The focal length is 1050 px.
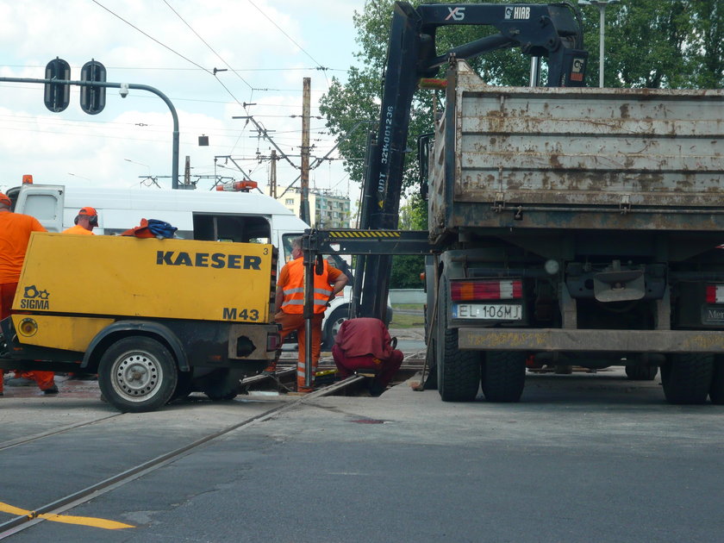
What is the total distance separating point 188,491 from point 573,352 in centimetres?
453

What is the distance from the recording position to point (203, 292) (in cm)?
896

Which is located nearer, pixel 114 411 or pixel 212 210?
pixel 114 411

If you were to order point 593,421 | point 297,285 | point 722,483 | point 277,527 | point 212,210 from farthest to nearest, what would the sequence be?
point 212,210, point 297,285, point 593,421, point 722,483, point 277,527

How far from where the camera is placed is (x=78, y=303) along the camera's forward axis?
8.92 m

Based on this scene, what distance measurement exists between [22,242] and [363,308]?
508 cm

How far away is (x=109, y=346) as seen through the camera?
8875 mm

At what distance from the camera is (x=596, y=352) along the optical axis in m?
9.14

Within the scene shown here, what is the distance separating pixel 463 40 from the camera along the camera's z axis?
132 ft

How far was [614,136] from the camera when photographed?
857cm

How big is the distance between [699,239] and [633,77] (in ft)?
115

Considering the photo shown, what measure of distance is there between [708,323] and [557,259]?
138 centimetres

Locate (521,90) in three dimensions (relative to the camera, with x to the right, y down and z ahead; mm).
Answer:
(1317, -1495, 8656)

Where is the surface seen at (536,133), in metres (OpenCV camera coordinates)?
(1.43, -1.13, 8.59)

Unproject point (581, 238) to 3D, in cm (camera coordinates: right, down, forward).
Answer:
(184, -28, 881)

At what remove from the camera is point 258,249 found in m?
9.05

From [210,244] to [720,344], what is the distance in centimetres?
430

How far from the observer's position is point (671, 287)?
897 centimetres

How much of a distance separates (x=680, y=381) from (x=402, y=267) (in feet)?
153

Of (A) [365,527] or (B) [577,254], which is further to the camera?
(B) [577,254]

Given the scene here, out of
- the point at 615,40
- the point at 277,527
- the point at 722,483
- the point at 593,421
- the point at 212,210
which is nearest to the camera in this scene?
the point at 277,527

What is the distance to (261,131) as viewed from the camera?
4319 centimetres

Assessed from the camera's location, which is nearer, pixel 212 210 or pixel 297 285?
pixel 297 285
